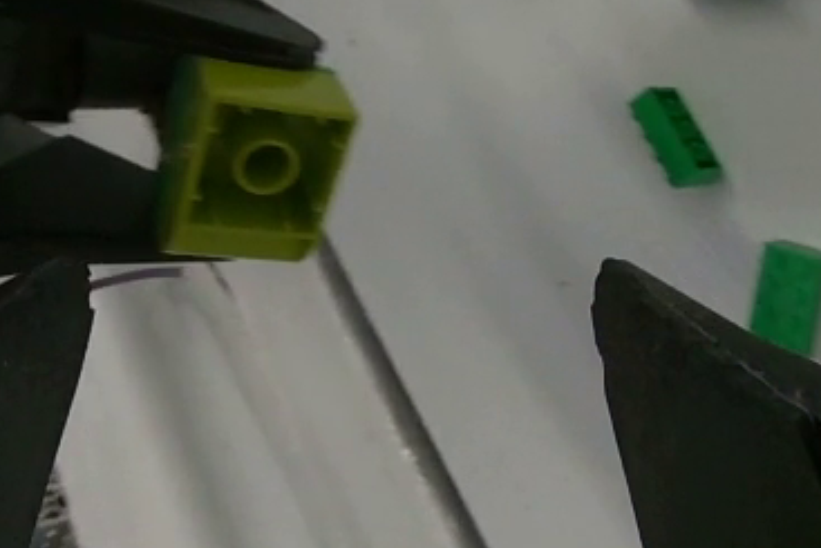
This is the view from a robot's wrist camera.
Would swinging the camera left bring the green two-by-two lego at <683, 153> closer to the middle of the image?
No
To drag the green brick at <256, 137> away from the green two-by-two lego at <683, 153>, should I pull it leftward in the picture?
Yes
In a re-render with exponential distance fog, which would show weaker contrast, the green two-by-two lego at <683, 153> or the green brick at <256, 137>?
The green two-by-two lego
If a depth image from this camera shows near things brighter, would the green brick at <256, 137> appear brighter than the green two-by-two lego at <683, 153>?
Yes
